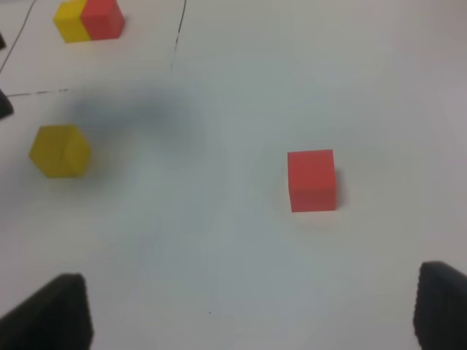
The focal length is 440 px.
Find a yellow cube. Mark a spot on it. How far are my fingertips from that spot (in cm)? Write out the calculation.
Where the fingertips would meet: pixel (249, 290), depth ≈ 12.0 cm
Yellow cube: pixel (60, 151), depth ≈ 39.6 cm
Ahead = object depth − fingertip depth = 39.6 − 12.0 = 27.6 cm
Right of the fingertips ≈ -15.8 cm
Down from the fingertips ≈ -5.4 cm
Total distance = √(ahead² + right² + down²) = √(27.6² + (-15.8)² + (-5.4)²) = 32.3 cm
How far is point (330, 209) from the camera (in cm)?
36.0
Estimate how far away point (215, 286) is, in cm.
33.3
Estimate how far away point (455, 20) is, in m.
0.495
